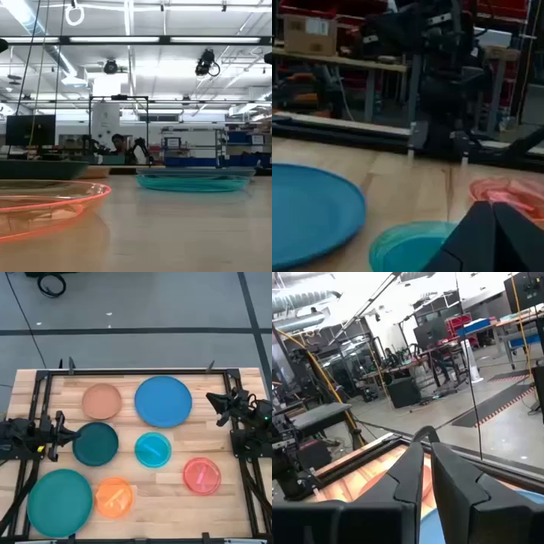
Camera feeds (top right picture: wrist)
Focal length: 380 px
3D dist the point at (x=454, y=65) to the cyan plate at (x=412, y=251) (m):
0.39
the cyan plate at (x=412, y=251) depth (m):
0.44
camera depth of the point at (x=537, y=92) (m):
4.82
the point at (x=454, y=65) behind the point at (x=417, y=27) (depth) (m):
0.12
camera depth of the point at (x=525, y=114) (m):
3.87
